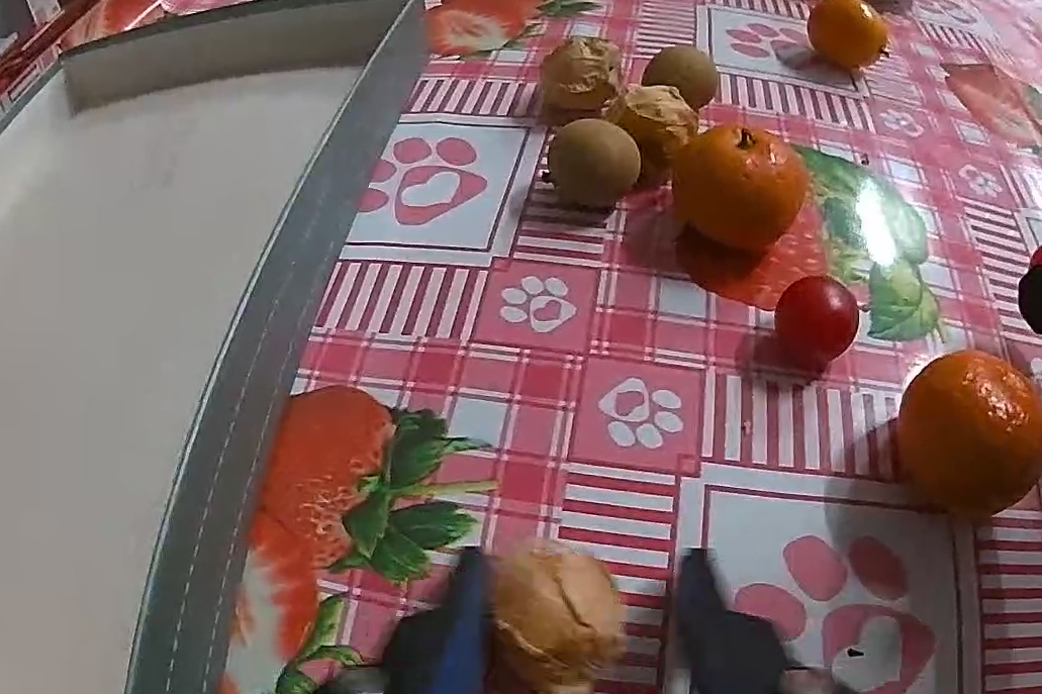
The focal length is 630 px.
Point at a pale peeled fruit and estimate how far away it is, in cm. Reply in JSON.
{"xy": [580, 73], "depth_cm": 18.5}
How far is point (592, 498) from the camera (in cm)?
13.5
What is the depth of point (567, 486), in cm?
13.7
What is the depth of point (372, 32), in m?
0.208
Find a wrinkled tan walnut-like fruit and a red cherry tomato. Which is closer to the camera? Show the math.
Wrinkled tan walnut-like fruit: at (558, 610), depth: about 10.3 cm
Red cherry tomato: at (817, 314), depth: about 14.1 cm
Depths: 10.3 < 14.1
Closer to the camera: wrinkled tan walnut-like fruit
